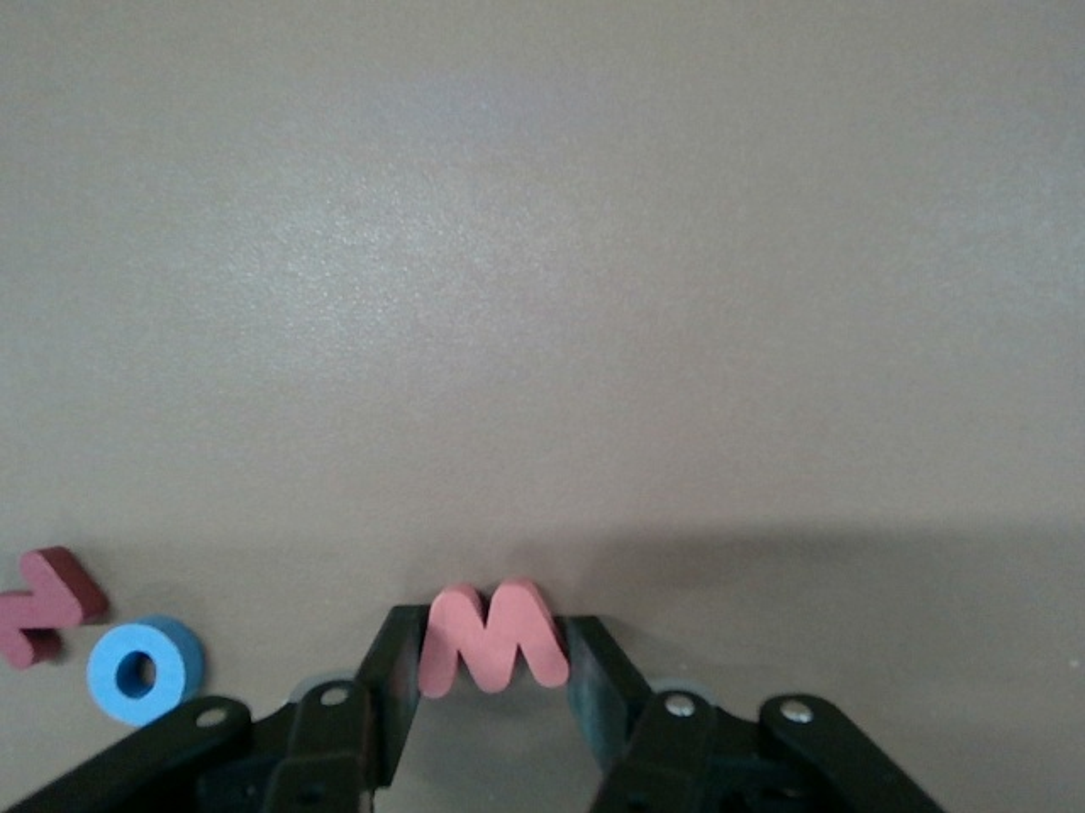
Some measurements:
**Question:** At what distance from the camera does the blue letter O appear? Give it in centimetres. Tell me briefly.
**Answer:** Measured from the camera, the blue letter O is 15.7 cm away.

